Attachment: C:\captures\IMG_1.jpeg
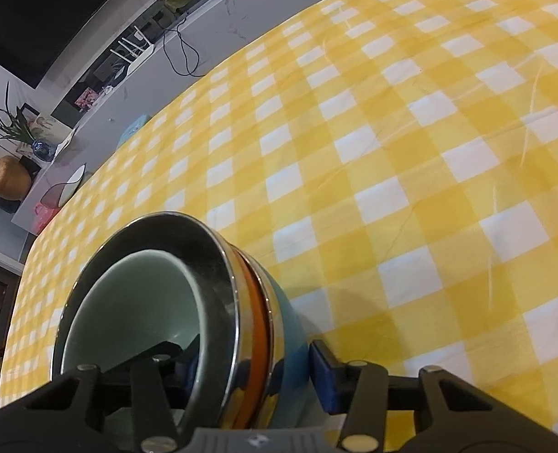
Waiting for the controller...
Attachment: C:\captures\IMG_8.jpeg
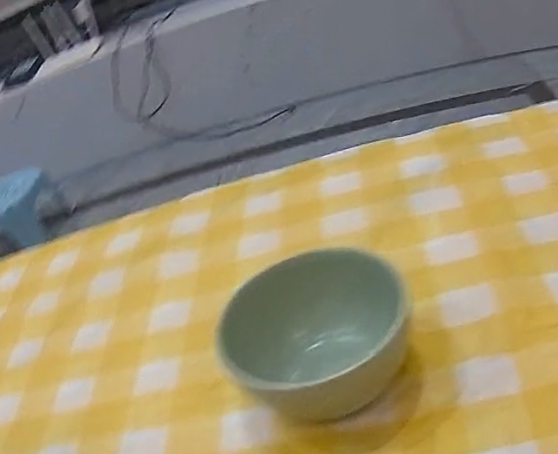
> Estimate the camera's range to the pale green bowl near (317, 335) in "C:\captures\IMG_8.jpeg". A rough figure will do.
36 centimetres.
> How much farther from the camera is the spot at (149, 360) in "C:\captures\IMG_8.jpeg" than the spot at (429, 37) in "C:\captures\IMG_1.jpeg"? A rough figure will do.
14 centimetres.
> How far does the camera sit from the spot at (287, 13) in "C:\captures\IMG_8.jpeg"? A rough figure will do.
156 centimetres.
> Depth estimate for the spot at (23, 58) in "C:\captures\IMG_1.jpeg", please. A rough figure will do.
134 centimetres.
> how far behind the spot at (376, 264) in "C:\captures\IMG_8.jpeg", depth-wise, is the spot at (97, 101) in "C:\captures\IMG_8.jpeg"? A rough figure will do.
136 centimetres.
